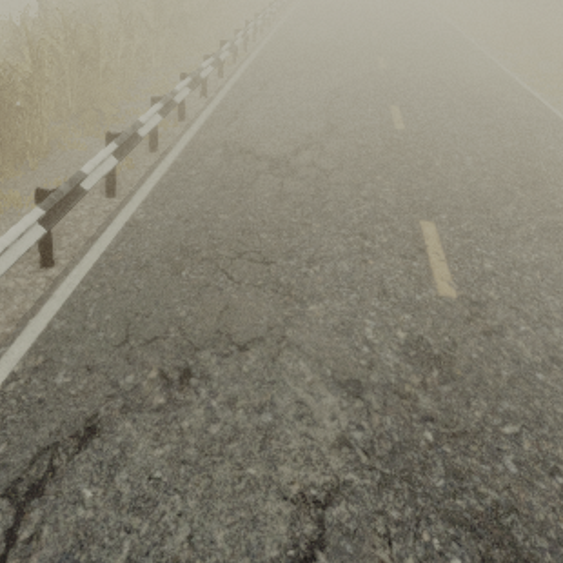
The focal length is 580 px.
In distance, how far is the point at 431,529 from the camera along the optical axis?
3.71 metres

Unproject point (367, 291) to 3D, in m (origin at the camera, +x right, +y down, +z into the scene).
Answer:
(0.79, 0.08, 5.97)

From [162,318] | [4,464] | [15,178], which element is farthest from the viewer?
[15,178]

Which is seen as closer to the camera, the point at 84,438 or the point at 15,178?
the point at 84,438

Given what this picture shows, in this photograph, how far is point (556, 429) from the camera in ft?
15.3

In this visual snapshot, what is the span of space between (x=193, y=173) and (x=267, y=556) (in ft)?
19.7

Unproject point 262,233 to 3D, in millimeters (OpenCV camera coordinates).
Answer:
(-265, -575, 6820)

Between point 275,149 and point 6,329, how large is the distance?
5.74m

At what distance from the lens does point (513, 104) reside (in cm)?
1410

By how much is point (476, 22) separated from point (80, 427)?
30.7 m

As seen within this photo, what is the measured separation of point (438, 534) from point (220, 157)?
660 cm

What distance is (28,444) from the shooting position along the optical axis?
375 cm

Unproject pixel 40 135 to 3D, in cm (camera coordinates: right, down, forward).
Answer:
(-397, -242, 892)

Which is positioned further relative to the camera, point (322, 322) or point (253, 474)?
point (322, 322)

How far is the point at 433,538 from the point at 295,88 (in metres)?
11.4

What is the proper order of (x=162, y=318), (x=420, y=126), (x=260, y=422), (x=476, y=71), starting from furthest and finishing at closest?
(x=476, y=71)
(x=420, y=126)
(x=162, y=318)
(x=260, y=422)

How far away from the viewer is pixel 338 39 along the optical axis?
20236 millimetres

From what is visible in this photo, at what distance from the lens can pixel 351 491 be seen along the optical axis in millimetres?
3840

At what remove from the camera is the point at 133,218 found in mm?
6884

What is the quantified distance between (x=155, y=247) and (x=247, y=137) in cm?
434

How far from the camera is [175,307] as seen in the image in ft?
17.5

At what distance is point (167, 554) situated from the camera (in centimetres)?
325

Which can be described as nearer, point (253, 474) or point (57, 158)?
point (253, 474)
